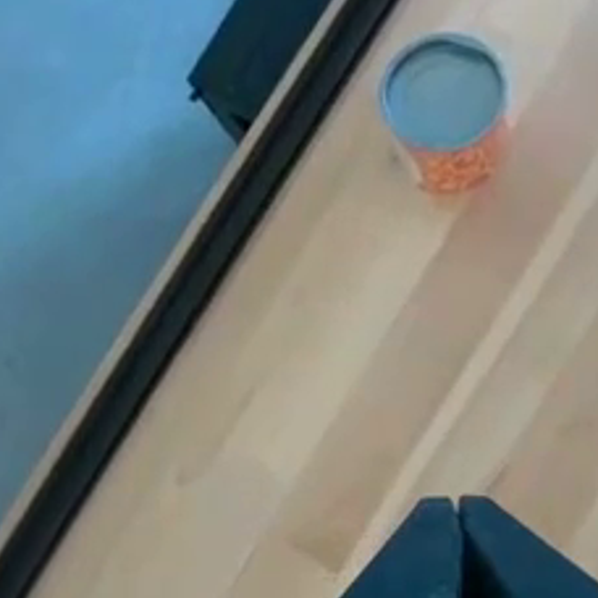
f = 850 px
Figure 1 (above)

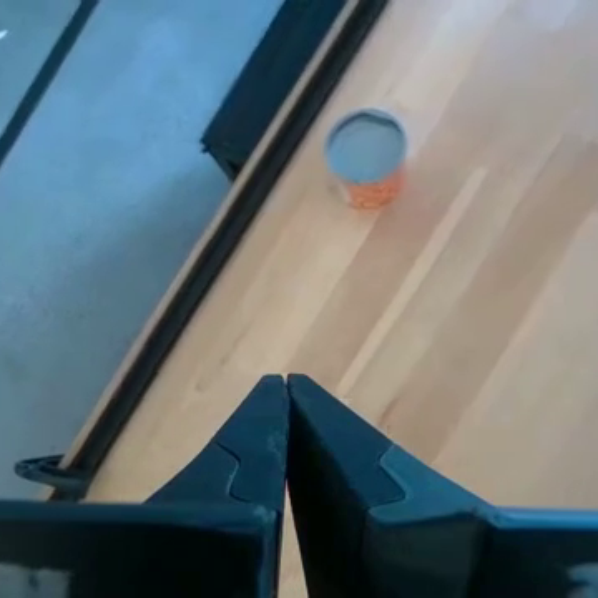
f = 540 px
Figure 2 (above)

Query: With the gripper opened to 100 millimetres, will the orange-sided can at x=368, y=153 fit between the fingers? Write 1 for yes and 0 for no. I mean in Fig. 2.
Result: 1
